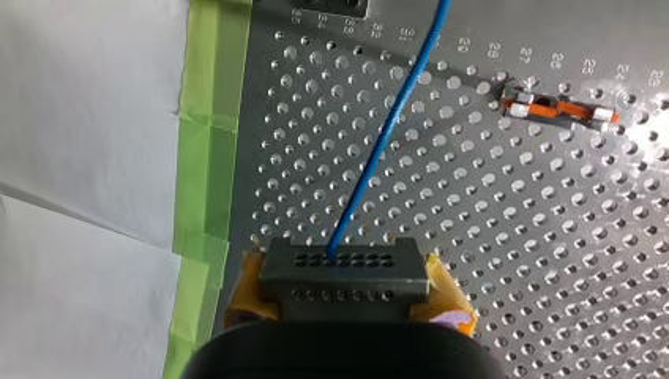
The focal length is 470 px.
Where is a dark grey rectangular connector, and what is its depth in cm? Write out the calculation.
Pixel: (363, 288)
Edges: (261, 279), (426, 279)
Apparent size = 426 − 261 = 165 px
True size ≈ 4.1 cm
Distance = focal length × true size / apparent size = 470 × 4.1 / 165 = 11.7 cm
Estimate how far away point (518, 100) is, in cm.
31.5
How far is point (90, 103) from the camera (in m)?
0.404
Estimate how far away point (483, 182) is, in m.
0.340
